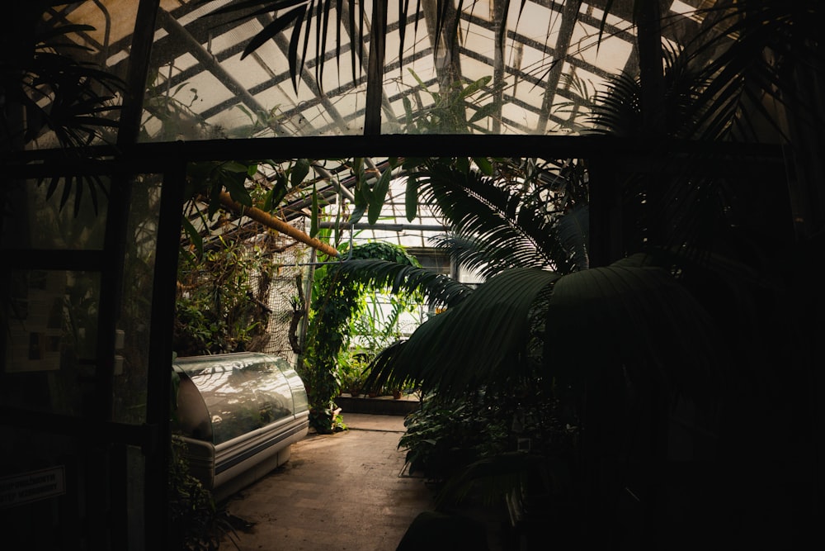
- Given the glass wall panel at x=136, y=301 and the spot at pixel x=817, y=358, return the one closer to the camera.
A) the spot at pixel x=817, y=358
B) the glass wall panel at x=136, y=301
- A
- How far is the glass wall panel at x=136, y=301 located from the spot at pixel x=817, y=358?
A) 34.1 feet
B) 64.5 feet
C) 9.6 feet
D) 18.1 feet
- C
- In the actual world, the spot at pixel x=5, y=382 is how far from the spot at pixel x=97, y=375?
A) 2.2 feet
B) 1.5 feet
C) 3.1 feet
- B
- Looking at this photo, what's the depth of the spot at pixel x=5, y=382?
A) 9.7 feet
B) 19.3 feet
- A
- Depth to the spot at pixel x=97, y=375, please.
A) 18.2 feet
B) 9.6 feet
C) 5.1 feet
- B
- What distance separates the spot at pixel x=262, y=137 from the camera?
A) 2.4 feet
B) 19.0 feet
C) 4.8 feet
D) 9.5 feet
- D
